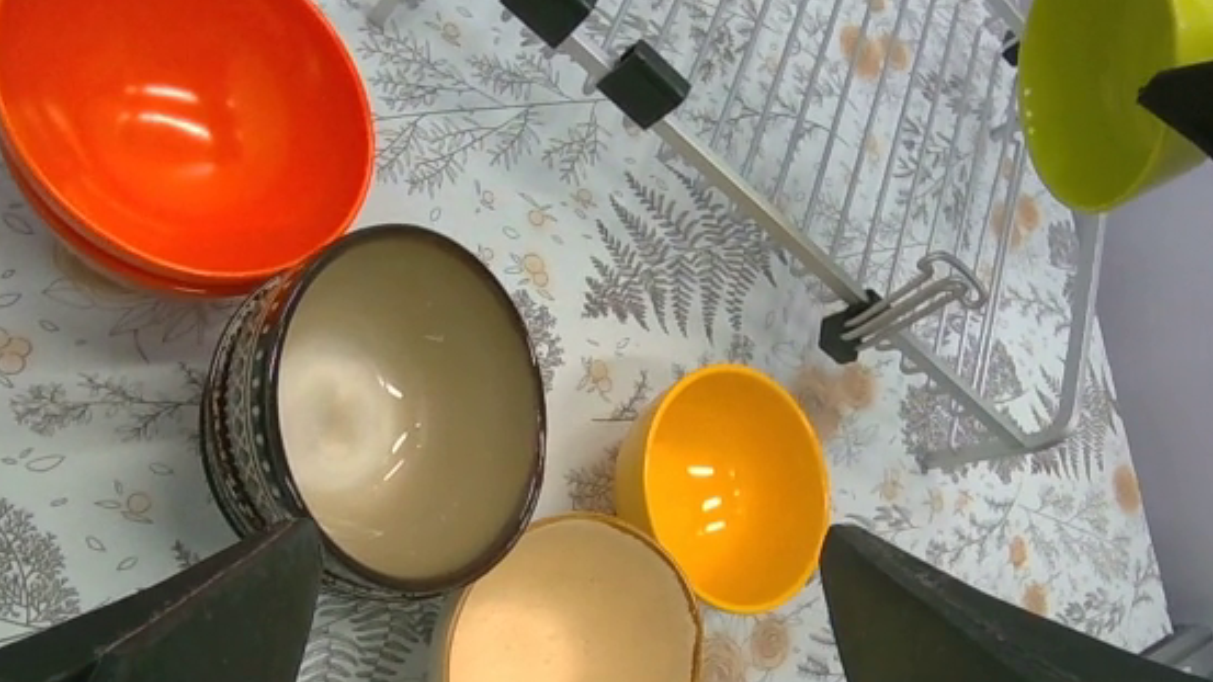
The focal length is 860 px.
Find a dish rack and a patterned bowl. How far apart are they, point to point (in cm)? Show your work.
Dish rack: pixel (749, 7), depth ≈ 52.9 cm
Patterned bowl: pixel (378, 402), depth ≈ 30.7 cm
Gap in the image plane ≈ 30.9 cm
Depth gap = 52.9 - 30.7 = 22.2 cm
Distance = √(gap in the image plane² + depth gap²) = √(30.9² + 22.2²) = 38.0 cm
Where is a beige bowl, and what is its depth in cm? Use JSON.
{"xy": [567, 654], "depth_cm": 37.1}
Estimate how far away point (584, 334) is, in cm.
42.0
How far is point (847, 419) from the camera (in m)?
0.517
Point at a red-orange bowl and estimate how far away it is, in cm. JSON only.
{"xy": [183, 106], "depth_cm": 28.1}
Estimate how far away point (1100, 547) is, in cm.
65.6
